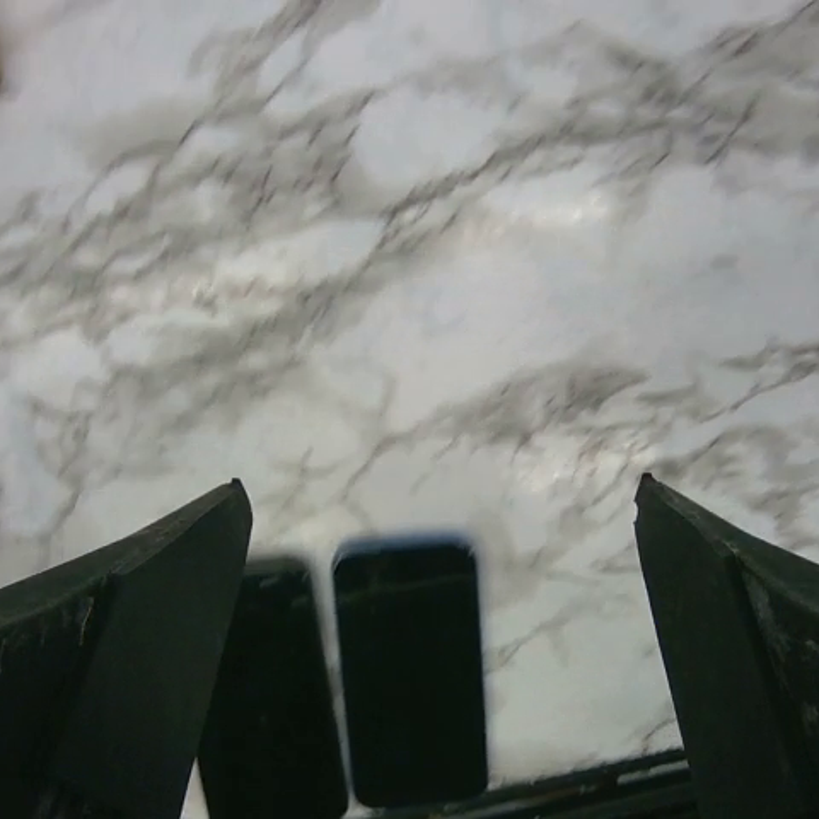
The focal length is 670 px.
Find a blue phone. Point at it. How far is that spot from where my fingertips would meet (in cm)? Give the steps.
Where the fingertips would meet: at (441, 502), depth ≈ 14.9 cm
Blue phone: at (405, 587), depth ≈ 32.8 cm
Ahead = object depth − fingertip depth = 32.8 − 14.9 = 17.9 cm
Right of the fingertips ≈ -2.5 cm
Down from the fingertips ≈ 6.6 cm
Distance = √(ahead² + right² + down²) = √(17.9² + (-2.5)² + 6.6²) = 19.2 cm
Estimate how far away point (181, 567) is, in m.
0.11
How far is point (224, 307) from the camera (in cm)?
30.4
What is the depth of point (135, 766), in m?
0.10
